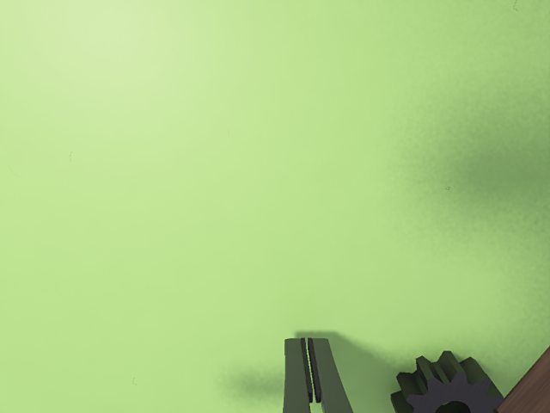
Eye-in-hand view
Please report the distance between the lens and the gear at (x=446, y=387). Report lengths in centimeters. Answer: Roughly 14.8 cm.
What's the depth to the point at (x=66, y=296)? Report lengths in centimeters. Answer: About 14.9 cm.
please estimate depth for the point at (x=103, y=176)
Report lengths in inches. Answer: 5.3 in or so.
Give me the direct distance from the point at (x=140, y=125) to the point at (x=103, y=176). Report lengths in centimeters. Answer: Looks like 2.3 cm.
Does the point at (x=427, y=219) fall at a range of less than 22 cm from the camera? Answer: yes
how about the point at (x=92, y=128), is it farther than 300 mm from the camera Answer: no
